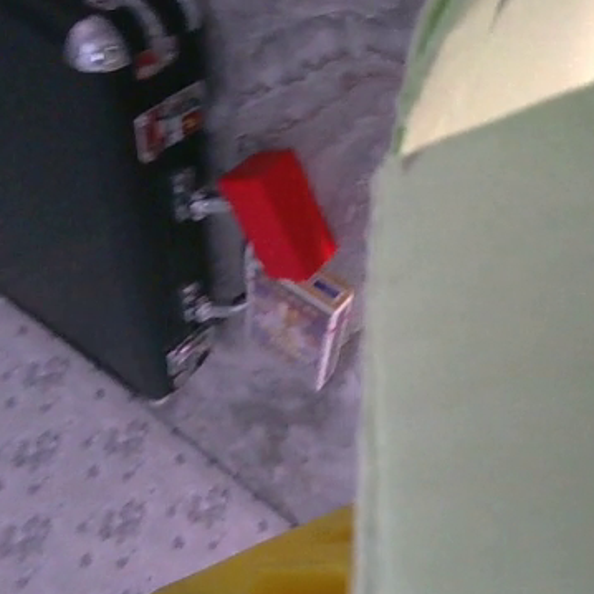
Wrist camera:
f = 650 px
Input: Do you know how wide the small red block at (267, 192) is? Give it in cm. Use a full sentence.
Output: For the small red block at (267, 192), the width is 3.8cm.
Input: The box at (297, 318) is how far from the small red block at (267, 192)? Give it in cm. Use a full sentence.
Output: Measured in 3D, the distance from the small red block at (267, 192) to the box at (297, 318) is 9.6cm.
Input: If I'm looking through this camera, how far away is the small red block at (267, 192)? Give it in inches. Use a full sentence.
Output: The small red block at (267, 192) is at a depth of 11.9in.
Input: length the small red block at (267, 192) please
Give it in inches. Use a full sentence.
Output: The maximum extent of the small red block at (267, 192) is roughly 2.6in.
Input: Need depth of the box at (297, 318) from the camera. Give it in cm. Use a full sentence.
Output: The range from the camera to the box at (297, 318) is 37.5cm.
